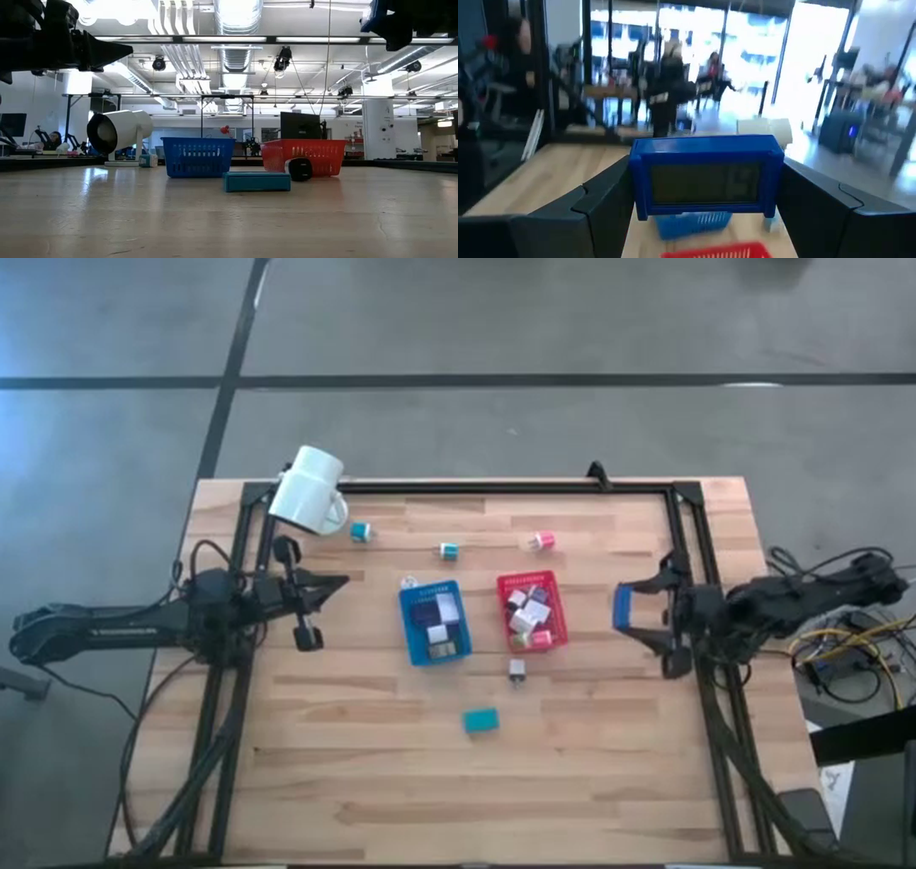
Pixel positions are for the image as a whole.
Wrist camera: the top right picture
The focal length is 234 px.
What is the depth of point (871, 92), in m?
3.159
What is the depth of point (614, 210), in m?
0.075
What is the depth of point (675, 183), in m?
0.096
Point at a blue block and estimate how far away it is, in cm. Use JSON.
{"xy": [704, 175], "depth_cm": 9.5}
